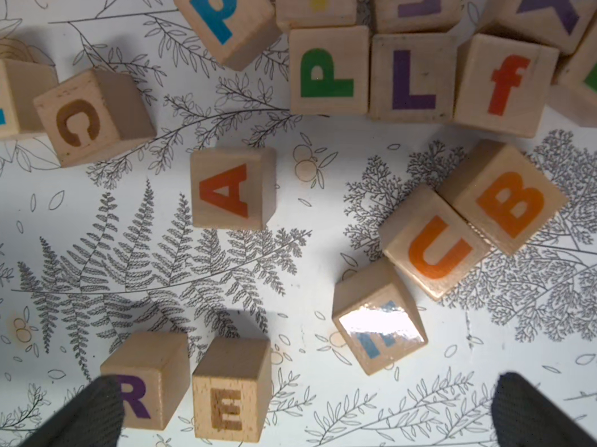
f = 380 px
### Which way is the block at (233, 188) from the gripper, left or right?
That's left.

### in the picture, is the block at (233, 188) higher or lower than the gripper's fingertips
The block at (233, 188) is higher in the picture.

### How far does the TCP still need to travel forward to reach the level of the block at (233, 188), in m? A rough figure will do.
Still 0.07 m.

